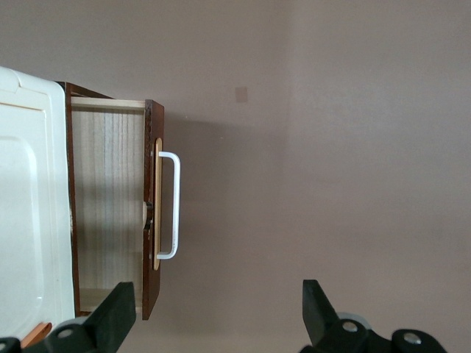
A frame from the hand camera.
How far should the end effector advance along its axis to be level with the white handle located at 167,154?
0.275m
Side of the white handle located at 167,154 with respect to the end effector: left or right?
left
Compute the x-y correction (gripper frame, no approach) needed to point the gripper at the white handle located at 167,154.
left by 0.091m / up by 0.046m
